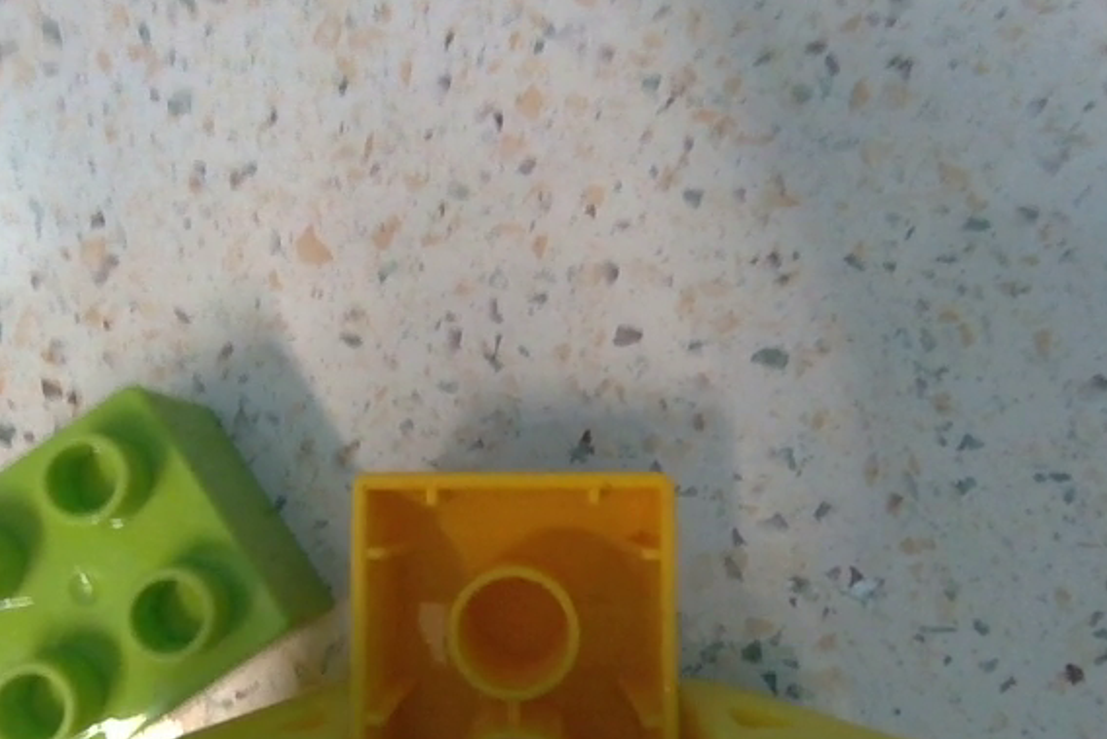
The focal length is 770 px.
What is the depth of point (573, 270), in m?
0.100
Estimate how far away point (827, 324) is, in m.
0.099
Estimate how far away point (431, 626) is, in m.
0.085
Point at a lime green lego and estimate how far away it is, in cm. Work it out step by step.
Position in the image: (123, 562)
Opposite edges: (23, 457), (182, 698)
Size in pixels = sqrt((182 - 23)^2 + (698 - 457)^2) = 289 px
True size ≈ 3.1 cm
Depth = focal length * true size / size in pixels = 770 * 3.1 / 289 = 8.3 cm
